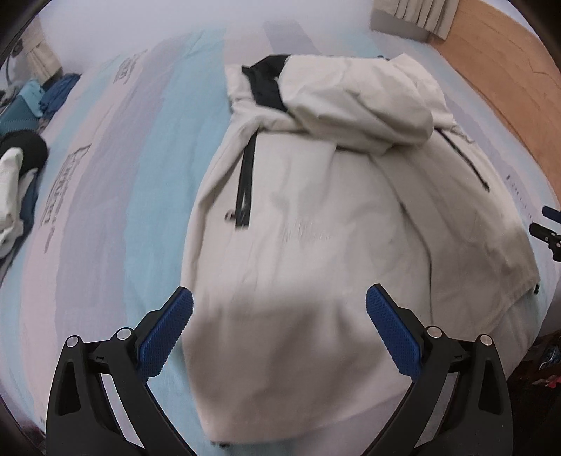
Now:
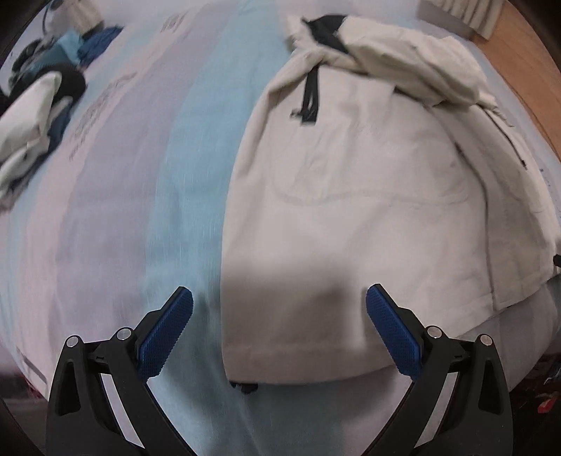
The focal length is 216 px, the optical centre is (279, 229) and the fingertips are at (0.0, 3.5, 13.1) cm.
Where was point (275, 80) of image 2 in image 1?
[209, 178]
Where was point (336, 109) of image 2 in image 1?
[268, 203]
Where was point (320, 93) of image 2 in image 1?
[254, 181]
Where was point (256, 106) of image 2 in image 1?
[193, 211]
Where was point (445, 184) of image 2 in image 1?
[382, 266]
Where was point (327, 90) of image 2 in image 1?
[262, 175]
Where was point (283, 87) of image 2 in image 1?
[217, 184]
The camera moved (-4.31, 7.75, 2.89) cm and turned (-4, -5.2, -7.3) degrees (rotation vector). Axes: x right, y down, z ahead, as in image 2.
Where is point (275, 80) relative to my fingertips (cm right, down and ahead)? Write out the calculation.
Same point in image 1: (209, 178)
Lens distortion: too large to triangulate
Depth ≈ 19.6 cm
Right of the camera ≈ -0.4 cm
Down from the camera ≈ -16.3 cm
From the fingertips = (right, down, depth) − fingertips = (-0.4, -16.3, 19.6) − (0.0, 3.5, 13.1) = (-0.4, -19.8, 6.5) cm
Between the fingers? no
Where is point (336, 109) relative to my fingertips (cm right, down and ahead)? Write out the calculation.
Same point in image 1: (268, 203)
Lens distortion: too large to triangulate
Depth ≈ 18.3 cm
Right of the camera ≈ 5.6 cm
Down from the camera ≈ -11.7 cm
From the fingertips = (right, down, depth) − fingertips = (5.6, -11.7, 18.3) − (0.0, 3.5, 13.1) = (5.6, -15.2, 5.2) cm
Between the fingers? no
